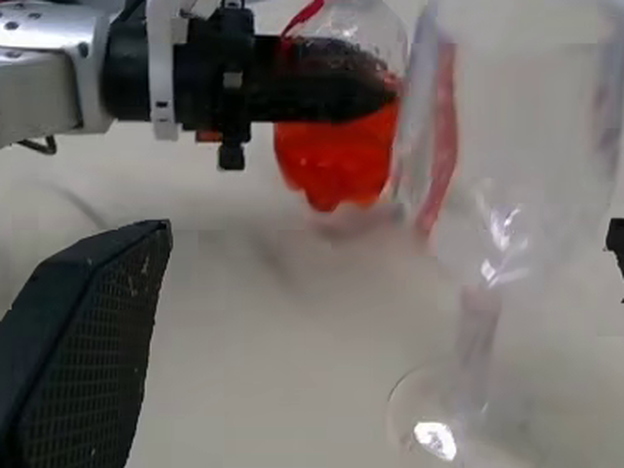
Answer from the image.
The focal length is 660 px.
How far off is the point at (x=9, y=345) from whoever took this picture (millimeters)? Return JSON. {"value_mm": 66}
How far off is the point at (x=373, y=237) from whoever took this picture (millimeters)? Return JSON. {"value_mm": 377}
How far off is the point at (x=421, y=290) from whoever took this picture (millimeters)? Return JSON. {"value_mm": 342}
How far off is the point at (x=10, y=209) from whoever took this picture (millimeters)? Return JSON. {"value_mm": 413}
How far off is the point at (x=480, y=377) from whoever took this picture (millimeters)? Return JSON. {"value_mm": 274}
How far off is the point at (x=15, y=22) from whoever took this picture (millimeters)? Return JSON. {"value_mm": 296}
